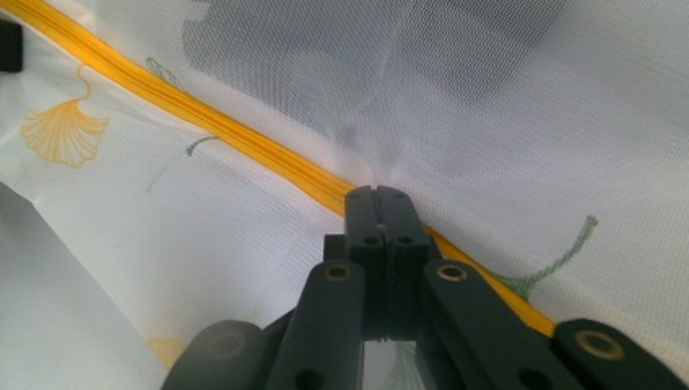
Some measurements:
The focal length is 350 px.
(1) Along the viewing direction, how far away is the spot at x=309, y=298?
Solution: The camera is 6.4 cm from the spot at x=309, y=298.
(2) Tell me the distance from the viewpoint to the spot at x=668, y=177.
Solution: I'd estimate 9.5 cm.
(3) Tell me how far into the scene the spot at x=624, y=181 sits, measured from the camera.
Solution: 9.6 cm.
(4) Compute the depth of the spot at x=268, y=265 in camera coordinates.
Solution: Roughly 12.3 cm.
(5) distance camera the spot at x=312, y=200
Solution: Estimated at 11.8 cm.
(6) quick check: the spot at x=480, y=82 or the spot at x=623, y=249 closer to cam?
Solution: The spot at x=623, y=249 is nearer the lens.
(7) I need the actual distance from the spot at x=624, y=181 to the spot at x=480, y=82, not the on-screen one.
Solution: My estimate is 5.1 cm.
